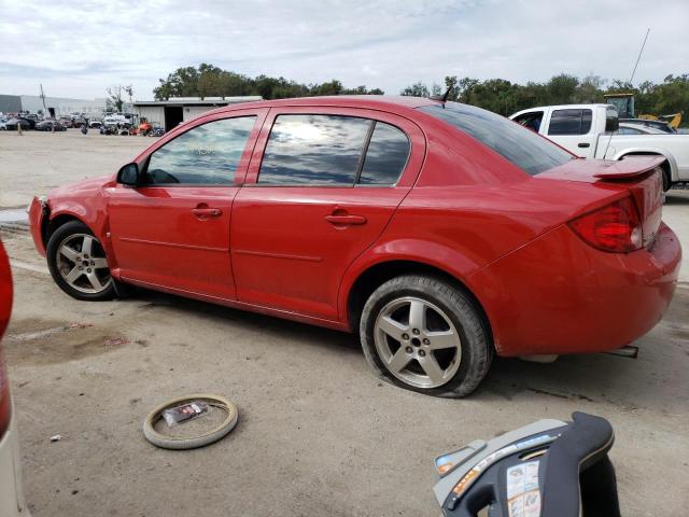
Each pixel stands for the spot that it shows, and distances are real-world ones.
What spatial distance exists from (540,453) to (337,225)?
193cm

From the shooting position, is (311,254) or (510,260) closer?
(510,260)

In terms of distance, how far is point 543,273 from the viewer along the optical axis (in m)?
2.62

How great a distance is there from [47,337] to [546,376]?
11.1ft

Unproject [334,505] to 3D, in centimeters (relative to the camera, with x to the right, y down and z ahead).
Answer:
(-4, 101, 223)

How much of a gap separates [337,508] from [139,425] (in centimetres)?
119

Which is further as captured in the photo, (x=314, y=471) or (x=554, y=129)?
(x=554, y=129)

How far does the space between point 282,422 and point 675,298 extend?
386cm

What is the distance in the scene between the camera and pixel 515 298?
271cm

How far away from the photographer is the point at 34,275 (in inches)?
217

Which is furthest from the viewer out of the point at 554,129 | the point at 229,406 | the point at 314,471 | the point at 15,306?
the point at 554,129

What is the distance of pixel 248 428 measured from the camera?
109 inches

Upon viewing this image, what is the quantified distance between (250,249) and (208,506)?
1661 millimetres

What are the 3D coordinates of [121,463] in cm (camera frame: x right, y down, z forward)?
(-102, 94, 250)

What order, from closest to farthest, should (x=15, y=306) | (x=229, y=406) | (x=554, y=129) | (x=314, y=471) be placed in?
1. (x=314, y=471)
2. (x=229, y=406)
3. (x=15, y=306)
4. (x=554, y=129)

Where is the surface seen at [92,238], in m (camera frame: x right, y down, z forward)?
(-2.07, -0.16, 4.49)

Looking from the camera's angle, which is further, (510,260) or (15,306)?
(15,306)

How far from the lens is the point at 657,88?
42625 mm

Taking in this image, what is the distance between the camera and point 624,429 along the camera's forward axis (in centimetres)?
275

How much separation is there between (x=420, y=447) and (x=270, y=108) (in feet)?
7.62

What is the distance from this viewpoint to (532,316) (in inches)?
106

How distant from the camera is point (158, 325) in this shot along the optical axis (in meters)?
4.14

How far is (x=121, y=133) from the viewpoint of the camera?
5738 centimetres
